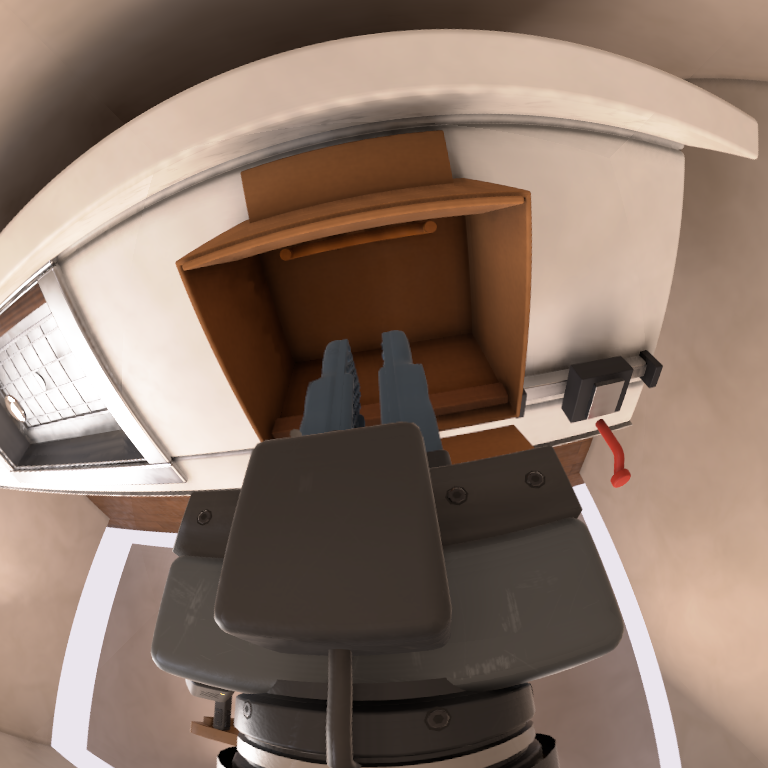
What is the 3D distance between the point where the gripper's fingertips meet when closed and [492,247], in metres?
0.217

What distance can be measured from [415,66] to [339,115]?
81mm

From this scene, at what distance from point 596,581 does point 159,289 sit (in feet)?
1.736

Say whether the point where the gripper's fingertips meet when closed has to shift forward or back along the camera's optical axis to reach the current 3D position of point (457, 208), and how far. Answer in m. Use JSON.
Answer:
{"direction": "forward", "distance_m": 0.047}

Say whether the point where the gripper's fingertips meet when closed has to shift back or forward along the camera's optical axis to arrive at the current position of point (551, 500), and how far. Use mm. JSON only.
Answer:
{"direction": "back", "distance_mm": 97}

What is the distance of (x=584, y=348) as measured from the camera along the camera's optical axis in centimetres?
49.4

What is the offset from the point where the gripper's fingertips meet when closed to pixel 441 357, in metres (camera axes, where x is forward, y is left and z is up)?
(0.268, -0.081, 0.023)

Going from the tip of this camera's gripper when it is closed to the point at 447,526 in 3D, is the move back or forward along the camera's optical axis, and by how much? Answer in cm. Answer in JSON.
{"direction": "back", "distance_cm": 9.6}

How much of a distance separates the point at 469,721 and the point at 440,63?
0.313m

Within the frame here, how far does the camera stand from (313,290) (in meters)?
0.412

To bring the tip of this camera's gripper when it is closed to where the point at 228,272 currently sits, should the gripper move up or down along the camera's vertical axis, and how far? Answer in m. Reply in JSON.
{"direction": "up", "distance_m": 0.099}

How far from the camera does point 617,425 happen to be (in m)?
0.626

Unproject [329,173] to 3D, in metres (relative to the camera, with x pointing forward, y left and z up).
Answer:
(0.273, 0.052, 0.202)

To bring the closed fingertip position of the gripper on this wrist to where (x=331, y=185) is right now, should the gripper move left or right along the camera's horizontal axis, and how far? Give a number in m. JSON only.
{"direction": "left", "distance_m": 0.044}

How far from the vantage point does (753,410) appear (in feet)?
2.240

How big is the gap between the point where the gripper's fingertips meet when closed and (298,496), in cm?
11.4

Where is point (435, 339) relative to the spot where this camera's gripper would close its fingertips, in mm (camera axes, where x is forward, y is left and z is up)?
(305, -79, 51)

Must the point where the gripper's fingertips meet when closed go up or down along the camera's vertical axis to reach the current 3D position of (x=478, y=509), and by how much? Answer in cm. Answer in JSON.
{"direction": "down", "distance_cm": 3.7}

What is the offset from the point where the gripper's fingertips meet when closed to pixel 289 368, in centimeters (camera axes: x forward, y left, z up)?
(29.0, 12.4, 1.0)

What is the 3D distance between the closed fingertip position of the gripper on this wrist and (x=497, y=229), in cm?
20.4
